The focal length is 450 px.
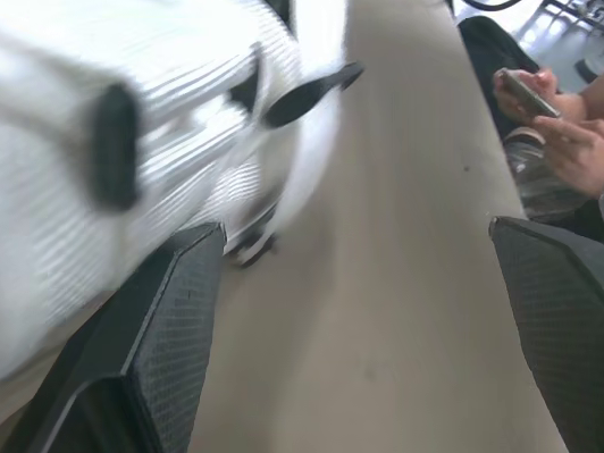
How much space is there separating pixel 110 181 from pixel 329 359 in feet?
0.271

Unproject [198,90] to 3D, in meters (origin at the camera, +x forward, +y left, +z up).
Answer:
(0.076, 0.017, 0.023)

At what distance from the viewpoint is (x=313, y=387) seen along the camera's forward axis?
0.392 feet

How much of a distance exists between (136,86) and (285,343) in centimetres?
8.1

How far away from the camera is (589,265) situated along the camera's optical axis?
69mm

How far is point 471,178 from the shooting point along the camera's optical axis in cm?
21.1

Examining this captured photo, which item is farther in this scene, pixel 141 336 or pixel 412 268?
pixel 412 268

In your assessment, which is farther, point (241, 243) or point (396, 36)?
point (396, 36)

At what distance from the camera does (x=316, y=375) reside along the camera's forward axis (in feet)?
0.400

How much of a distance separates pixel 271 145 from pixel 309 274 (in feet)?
0.149

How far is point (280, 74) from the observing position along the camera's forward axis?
0.333 ft

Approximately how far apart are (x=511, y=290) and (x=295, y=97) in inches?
2.58

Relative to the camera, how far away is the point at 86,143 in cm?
6.3

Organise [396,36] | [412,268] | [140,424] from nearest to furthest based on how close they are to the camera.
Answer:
[140,424]
[412,268]
[396,36]

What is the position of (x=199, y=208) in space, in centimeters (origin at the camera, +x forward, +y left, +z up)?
(9.2, 2.1, 0.4)

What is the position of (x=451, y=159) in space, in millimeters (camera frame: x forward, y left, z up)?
(213, -73, 33)

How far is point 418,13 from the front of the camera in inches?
12.32

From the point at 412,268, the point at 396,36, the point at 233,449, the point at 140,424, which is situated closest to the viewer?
the point at 140,424

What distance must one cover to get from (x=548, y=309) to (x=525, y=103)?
2.630ft

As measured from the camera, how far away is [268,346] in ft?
0.399

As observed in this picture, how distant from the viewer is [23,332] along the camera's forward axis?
6.2 centimetres

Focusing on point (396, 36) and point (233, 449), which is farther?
point (396, 36)

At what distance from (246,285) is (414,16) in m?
0.258
